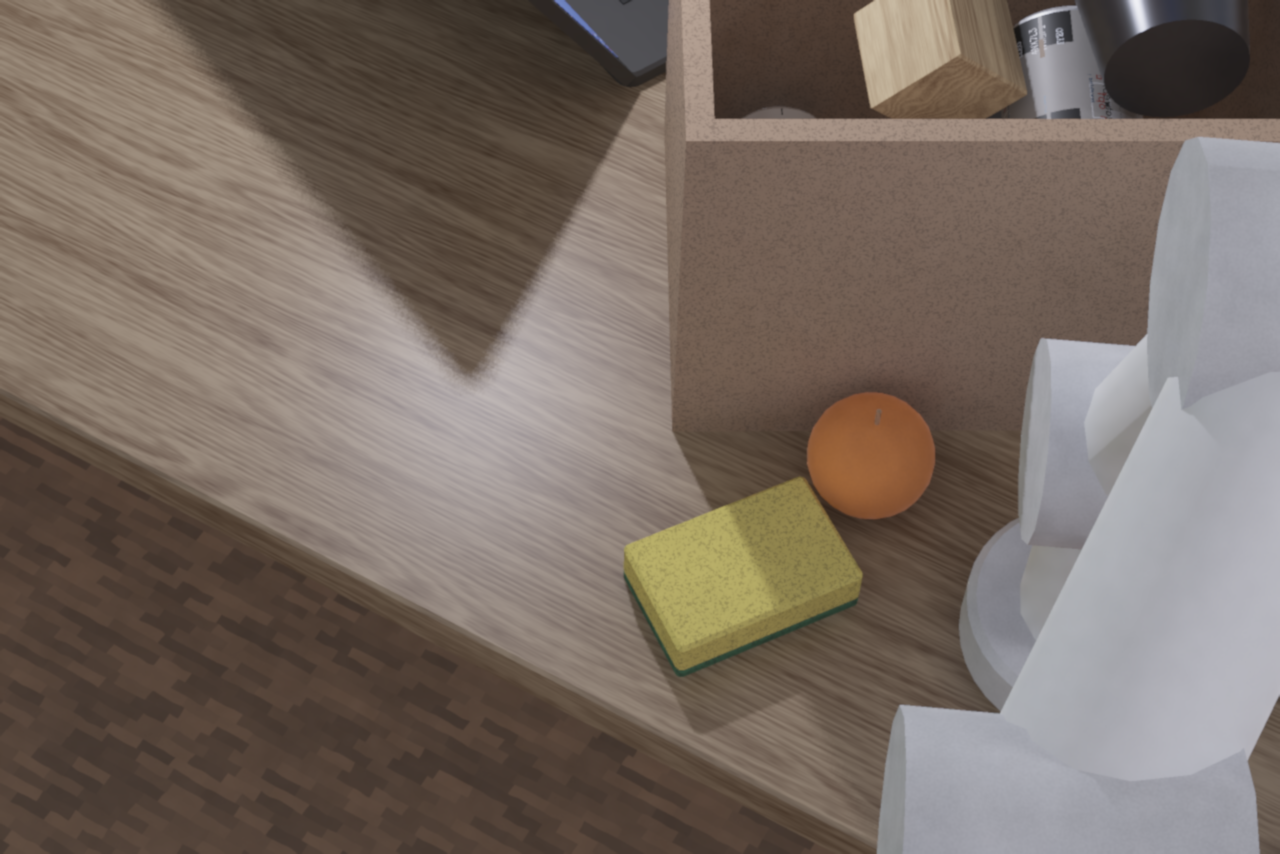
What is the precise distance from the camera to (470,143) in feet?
4.064

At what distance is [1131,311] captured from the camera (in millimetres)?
1057

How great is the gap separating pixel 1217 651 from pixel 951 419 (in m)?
0.520

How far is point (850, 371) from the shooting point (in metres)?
1.094

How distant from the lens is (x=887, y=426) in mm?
1071

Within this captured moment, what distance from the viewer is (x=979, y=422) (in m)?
1.132

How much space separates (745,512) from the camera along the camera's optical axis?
1077 millimetres

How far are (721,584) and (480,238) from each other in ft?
0.848

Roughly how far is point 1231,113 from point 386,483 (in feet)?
1.540

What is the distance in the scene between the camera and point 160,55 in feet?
4.171

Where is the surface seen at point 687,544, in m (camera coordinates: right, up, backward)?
(0.022, -0.055, -1.066)

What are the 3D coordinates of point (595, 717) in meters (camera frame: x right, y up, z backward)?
(-0.021, -0.137, -1.065)

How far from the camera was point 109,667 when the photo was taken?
69.35 inches

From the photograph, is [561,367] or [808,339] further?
[561,367]

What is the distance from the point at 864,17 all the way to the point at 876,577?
0.267 meters

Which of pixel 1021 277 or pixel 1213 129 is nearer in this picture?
pixel 1213 129

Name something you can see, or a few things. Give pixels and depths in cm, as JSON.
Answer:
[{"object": "cube", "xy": [939, 58], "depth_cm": 103.7}]
